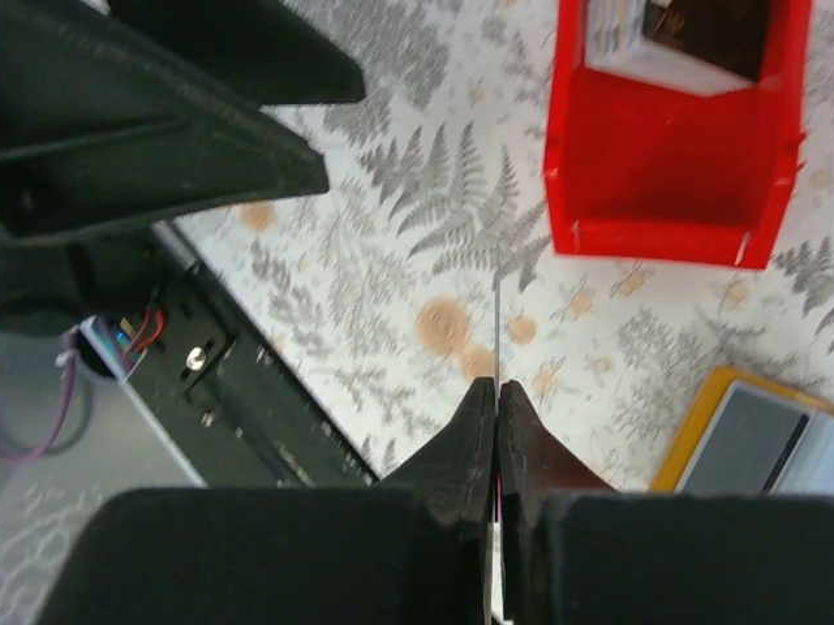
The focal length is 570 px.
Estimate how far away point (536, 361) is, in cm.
37.7
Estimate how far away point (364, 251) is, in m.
0.408
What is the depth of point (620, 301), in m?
0.359
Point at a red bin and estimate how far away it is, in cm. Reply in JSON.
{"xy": [670, 163], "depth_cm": 34.5}
